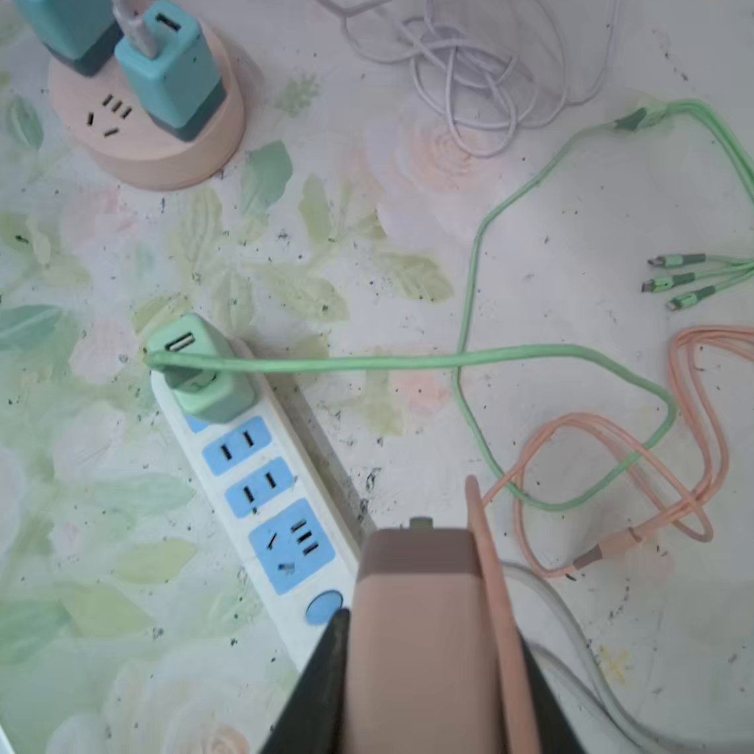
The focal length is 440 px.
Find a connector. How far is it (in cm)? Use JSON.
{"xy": [176, 79], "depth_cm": 22.7}
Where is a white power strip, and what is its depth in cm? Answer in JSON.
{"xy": [277, 515], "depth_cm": 23.4}
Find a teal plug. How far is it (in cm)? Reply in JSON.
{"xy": [211, 394], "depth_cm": 19.7}
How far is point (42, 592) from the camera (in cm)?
24.0
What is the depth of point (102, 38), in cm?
25.1
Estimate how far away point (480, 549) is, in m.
0.08
